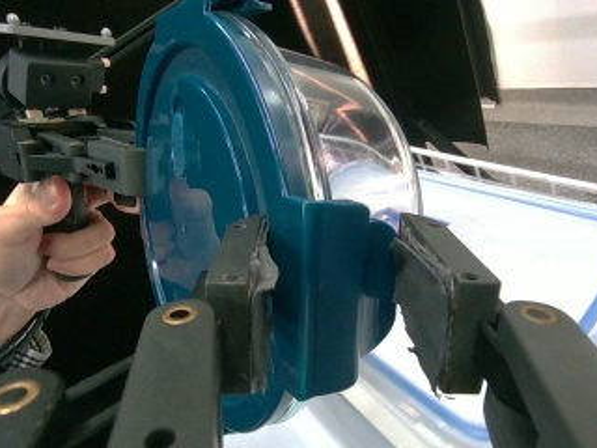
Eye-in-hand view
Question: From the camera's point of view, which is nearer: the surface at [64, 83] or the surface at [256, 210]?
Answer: It looks like the surface at [256, 210] is nearer.

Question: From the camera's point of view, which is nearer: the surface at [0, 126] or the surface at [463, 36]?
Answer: It looks like the surface at [0, 126] is nearer.

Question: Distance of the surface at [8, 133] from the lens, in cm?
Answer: Roughly 21.6 centimetres.

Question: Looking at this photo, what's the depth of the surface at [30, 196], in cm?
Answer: I'd say 22.8 centimetres.

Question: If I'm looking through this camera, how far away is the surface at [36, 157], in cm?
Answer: Around 20.2 centimetres.

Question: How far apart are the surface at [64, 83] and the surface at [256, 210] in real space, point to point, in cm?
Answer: I'd say 20.2 centimetres.

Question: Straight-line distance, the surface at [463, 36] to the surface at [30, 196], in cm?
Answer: Just about 119.0 centimetres.

